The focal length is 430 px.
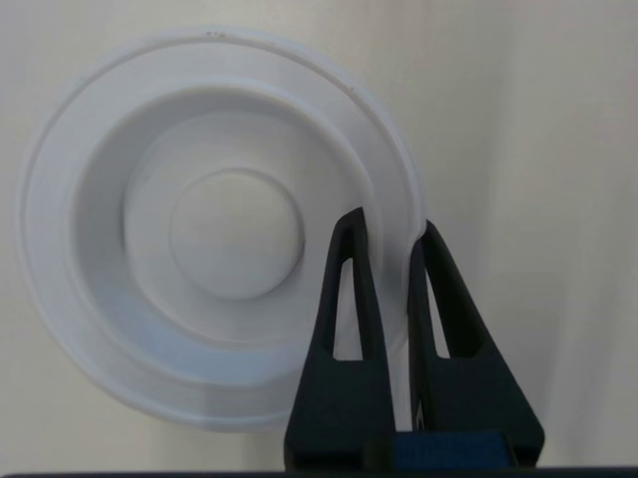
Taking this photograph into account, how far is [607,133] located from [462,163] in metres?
0.056

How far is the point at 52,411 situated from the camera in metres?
0.184

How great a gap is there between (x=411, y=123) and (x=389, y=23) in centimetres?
3.5

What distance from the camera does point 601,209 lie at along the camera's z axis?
157mm

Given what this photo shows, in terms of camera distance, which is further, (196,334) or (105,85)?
(196,334)

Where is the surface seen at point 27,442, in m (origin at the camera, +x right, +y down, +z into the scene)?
(-0.122, 0.086, 0.187)

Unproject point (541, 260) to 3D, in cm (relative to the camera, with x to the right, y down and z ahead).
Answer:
(8.7, 0.8, 16.2)

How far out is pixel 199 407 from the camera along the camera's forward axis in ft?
0.452

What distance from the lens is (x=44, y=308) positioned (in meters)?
0.133

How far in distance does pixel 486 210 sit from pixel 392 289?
0.060 meters

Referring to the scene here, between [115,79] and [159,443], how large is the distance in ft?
0.478

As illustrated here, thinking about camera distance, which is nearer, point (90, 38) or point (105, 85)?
point (105, 85)

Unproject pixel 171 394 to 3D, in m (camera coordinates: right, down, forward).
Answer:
(-0.046, 0.049, 0.138)

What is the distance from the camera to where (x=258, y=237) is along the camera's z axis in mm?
141

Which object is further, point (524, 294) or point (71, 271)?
point (524, 294)

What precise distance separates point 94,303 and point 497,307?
14.3 cm

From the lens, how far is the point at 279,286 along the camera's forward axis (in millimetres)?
145

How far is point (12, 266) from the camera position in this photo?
172mm

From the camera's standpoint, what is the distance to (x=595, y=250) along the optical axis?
0.525 ft

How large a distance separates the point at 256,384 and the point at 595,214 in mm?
139

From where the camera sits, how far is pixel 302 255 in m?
0.143
